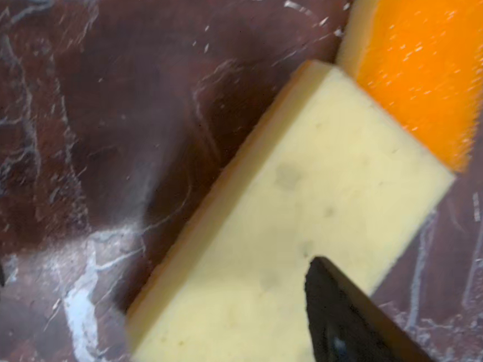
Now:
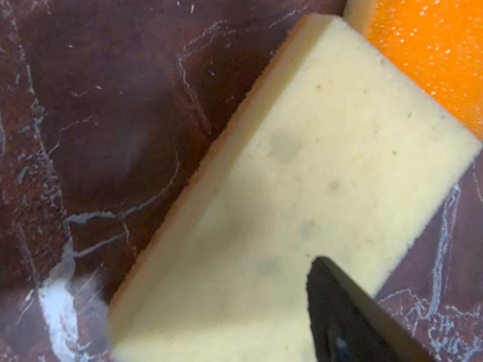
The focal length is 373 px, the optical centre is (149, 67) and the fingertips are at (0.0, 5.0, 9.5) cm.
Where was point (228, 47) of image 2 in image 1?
[237, 83]
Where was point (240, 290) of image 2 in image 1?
[245, 302]
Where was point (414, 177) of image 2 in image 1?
[397, 205]
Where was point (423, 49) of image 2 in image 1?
[406, 90]
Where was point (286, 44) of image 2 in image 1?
[290, 86]
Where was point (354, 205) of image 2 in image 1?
[346, 228]
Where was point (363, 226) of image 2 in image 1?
[353, 246]
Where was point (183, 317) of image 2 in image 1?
[195, 324]
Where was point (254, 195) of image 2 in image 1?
[260, 218]
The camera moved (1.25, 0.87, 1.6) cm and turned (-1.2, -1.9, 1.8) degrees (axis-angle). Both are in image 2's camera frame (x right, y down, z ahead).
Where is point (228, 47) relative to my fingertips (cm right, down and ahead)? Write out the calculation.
Match in image 1: (237, 83)
Lens distortion: small, but non-square pixels can throw off triangulation
Depth: about 14.0 cm
Right of the camera = (x - centre x) * depth / focal length = (228 - 149) * 14.0 / 373 = 3.0 cm
Down from the camera = (y - centre y) * depth / focal length = (47 - 67) * 14.0 / 373 = -0.8 cm
From the fingertips = (right, down, depth) - fingertips = (3.0, -0.8, 14.0) - (0.0, 5.0, 9.5) = (3.0, -5.8, 4.5) cm
Would closing now pinch that exact spot? no
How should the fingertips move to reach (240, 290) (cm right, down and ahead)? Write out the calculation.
Match in image 1: (245, 302)
Lens distortion: small
Without the rotation = (245, 302) rotated by (1.2, 1.9, -1.8) degrees = (264, 290)
Shift in x = 264 - 240 = 24 px
Pixels from centre = 264 - 149 = 115 px
Depth = (focal length * move right - pixels from centre * move ahead) / shift = (373 * 1.25 - 115 * 1.6) / 24 = (466.25 - 184) / 24 = 282.25 / 24 = 11.8 cm
Right of the camera: about 2.9 cm
Down from the camera: about 6.6 cm
From the fingertips = (right, down, depth) - fingertips = (2.9, 6.6, 11.8) - (0.0, 5.0, 9.5) = (2.9, 1.6, 2.3) cm
Would closing now pinch that exact spot? no
